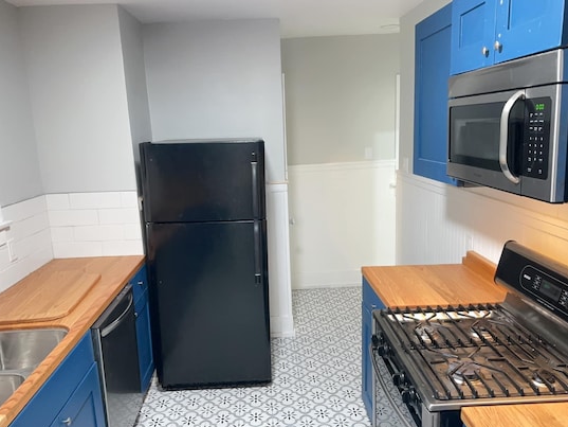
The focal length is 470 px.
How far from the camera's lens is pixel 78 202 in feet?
9.42

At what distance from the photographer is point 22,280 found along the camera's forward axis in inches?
98.4

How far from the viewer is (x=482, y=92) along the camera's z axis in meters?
1.61

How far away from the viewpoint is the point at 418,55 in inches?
104

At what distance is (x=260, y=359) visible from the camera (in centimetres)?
295

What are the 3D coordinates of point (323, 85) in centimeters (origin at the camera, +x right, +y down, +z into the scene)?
(36, -117, 430)

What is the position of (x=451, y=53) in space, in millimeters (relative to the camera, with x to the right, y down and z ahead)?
(696, -666, 1982)

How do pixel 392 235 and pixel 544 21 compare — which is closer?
pixel 544 21

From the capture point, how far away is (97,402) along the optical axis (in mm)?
2045

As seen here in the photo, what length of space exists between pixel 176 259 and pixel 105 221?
529mm

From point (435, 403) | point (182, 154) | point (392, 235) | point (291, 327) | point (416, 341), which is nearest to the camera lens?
point (435, 403)

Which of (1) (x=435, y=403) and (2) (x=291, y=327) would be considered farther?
(2) (x=291, y=327)

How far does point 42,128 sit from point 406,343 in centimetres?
241

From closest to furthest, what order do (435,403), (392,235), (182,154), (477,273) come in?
1. (435,403)
2. (477,273)
3. (182,154)
4. (392,235)

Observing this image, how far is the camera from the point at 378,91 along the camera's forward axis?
171 inches

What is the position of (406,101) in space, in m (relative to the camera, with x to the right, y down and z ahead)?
(0.83, -0.76, 3.19)

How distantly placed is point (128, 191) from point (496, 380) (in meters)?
2.27

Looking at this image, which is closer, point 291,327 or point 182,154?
point 182,154

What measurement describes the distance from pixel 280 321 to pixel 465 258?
166 cm

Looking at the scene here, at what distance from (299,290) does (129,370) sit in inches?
94.4

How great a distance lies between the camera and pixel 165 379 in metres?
2.94

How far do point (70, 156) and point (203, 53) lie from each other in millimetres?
1160

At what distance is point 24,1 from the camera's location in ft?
8.37
